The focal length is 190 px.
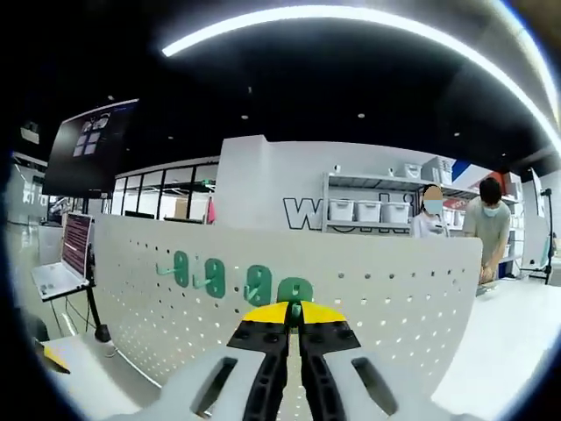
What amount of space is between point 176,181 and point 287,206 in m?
2.995

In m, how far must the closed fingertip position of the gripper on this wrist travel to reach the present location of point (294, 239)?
0.056

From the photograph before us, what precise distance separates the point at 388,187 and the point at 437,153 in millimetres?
1447

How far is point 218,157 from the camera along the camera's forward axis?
3.598m

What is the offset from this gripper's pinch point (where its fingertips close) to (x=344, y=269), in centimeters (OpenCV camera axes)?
(3.8, -0.5, 3.5)

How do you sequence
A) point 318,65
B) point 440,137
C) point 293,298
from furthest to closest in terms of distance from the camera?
point 440,137
point 318,65
point 293,298

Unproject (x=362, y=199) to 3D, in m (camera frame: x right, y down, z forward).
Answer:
(1.036, -0.237, 2.568)

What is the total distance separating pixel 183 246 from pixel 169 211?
454.0 centimetres

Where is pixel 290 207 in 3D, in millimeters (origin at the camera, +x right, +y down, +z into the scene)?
(-10, -123, 2721)

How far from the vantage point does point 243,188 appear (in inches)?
105.39

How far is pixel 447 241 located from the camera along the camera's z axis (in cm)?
14.8

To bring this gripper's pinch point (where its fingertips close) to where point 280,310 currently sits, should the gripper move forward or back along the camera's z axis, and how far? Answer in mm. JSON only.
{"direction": "back", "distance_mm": 33}

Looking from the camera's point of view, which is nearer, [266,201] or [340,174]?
[340,174]

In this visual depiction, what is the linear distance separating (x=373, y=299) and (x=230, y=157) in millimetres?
3021

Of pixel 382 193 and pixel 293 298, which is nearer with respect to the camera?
pixel 293 298

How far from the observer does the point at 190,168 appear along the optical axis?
3.781 metres

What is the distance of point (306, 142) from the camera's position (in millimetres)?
2821

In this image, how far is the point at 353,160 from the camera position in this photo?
266.3 cm

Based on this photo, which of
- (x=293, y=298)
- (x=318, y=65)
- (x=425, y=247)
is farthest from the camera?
(x=318, y=65)

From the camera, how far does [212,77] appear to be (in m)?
1.595

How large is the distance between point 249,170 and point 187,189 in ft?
6.658

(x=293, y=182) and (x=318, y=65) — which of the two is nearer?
(x=318, y=65)

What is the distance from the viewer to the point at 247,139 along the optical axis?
9.149 feet

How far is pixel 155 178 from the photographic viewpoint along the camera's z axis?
3938 mm

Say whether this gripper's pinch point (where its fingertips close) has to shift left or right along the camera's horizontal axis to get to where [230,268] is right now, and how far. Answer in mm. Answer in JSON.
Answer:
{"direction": "left", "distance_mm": 73}

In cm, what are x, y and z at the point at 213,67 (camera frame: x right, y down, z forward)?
(-86.8, -165.9, 143.6)

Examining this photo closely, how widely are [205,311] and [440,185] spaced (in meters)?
2.757
